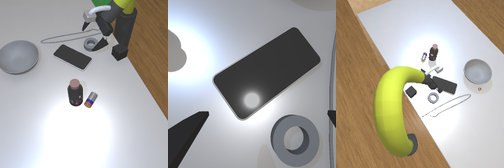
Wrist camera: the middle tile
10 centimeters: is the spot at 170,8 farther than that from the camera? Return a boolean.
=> True
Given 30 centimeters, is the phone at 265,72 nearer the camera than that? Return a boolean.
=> True
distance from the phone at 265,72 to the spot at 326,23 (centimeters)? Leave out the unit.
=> 13.5
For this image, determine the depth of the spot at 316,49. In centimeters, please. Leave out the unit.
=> 20.8
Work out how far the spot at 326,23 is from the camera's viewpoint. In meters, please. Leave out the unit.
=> 0.215
